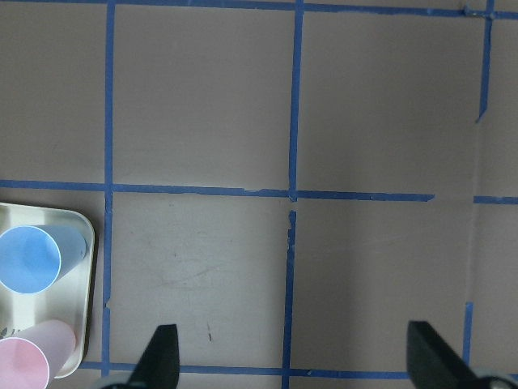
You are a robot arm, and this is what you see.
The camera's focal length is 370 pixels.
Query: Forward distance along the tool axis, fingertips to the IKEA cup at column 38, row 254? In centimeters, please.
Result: 30.1
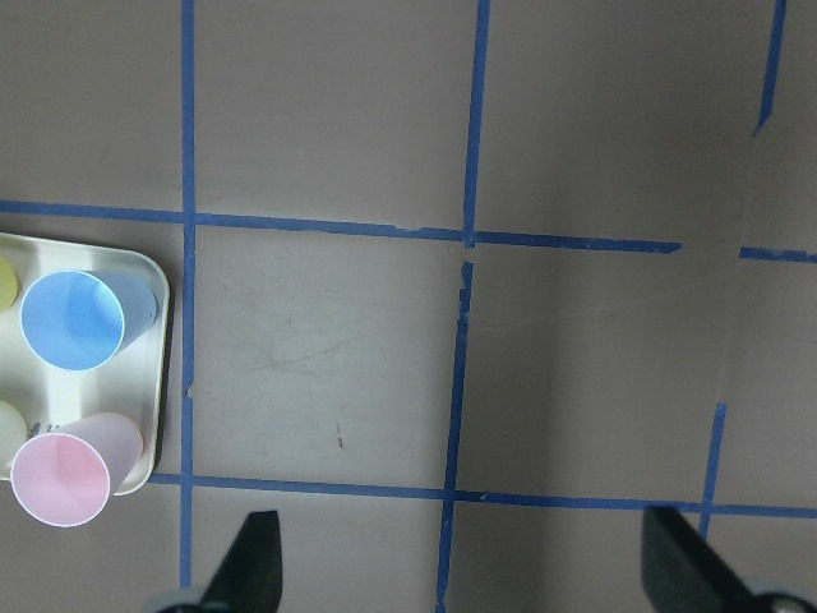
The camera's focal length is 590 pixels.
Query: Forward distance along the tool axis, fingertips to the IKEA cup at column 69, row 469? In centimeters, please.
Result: 29.7
